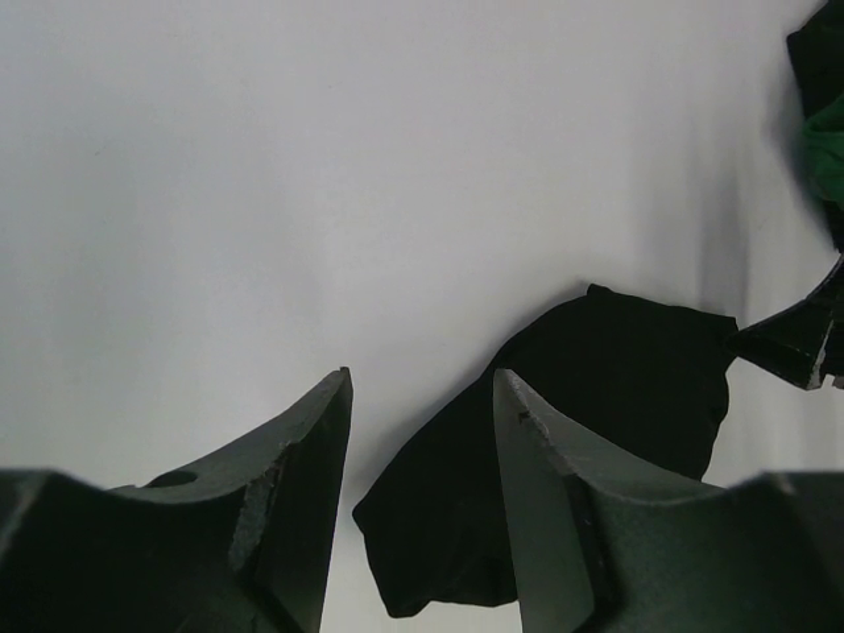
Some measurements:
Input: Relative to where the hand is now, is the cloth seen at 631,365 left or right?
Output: Right
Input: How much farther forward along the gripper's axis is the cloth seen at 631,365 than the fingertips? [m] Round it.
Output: 0.12 metres
